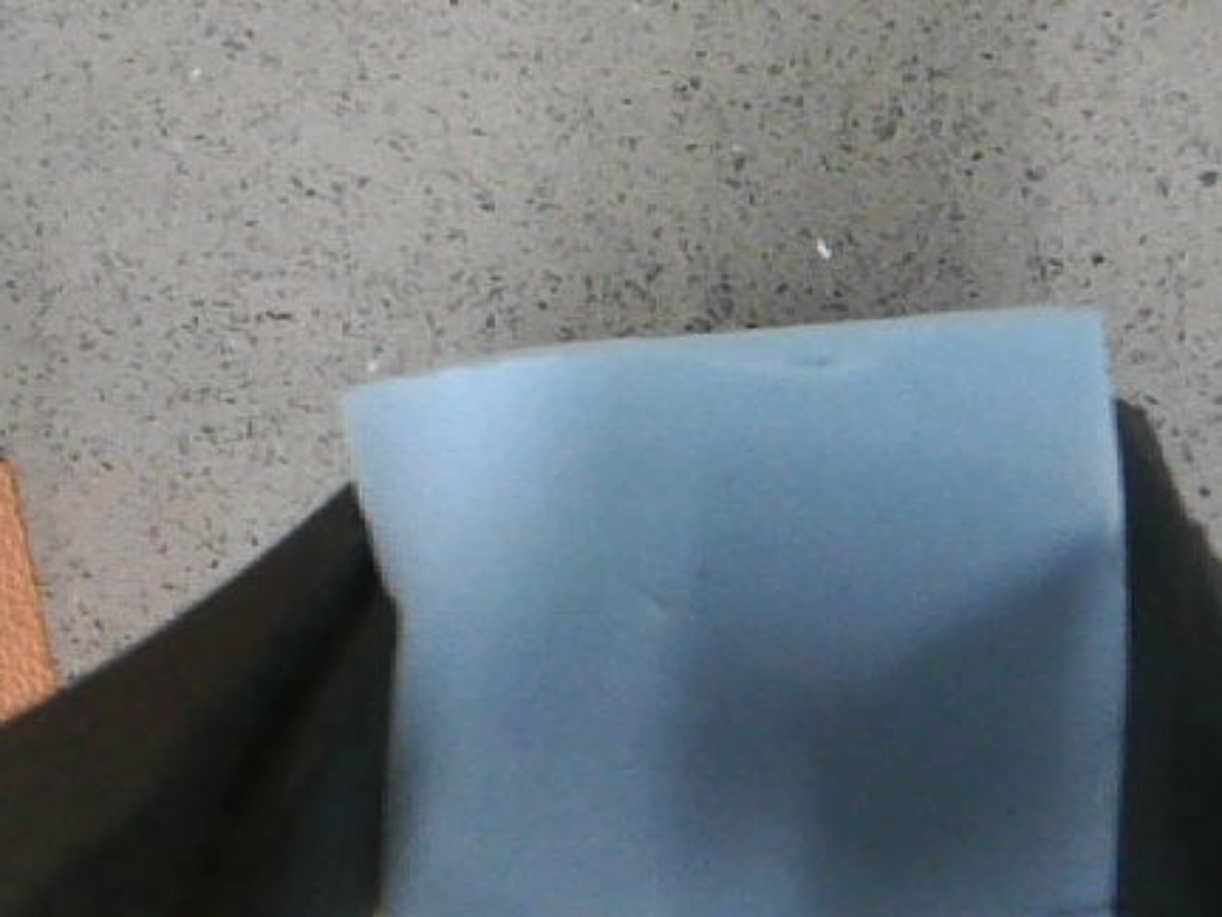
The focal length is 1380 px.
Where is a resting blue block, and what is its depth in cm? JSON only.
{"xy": [765, 607], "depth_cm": 10.1}
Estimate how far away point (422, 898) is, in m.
0.099
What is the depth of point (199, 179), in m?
0.290
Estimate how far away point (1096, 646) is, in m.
0.103
